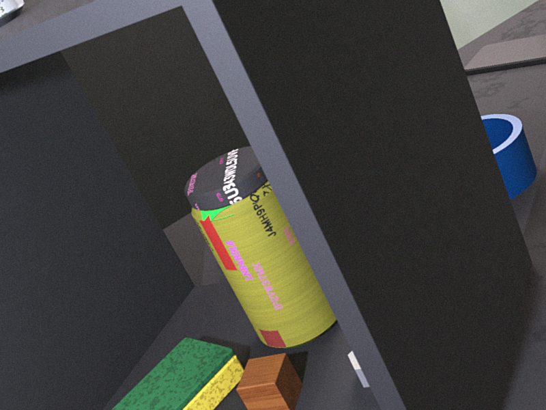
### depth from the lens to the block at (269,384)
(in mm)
546 mm

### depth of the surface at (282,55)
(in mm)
348 mm

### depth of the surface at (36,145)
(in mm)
649 mm

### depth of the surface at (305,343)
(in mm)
620 mm

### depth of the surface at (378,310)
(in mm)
388 mm

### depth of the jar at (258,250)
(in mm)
580 mm

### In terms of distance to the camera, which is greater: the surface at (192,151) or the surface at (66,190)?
the surface at (192,151)

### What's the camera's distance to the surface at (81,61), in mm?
2136 mm

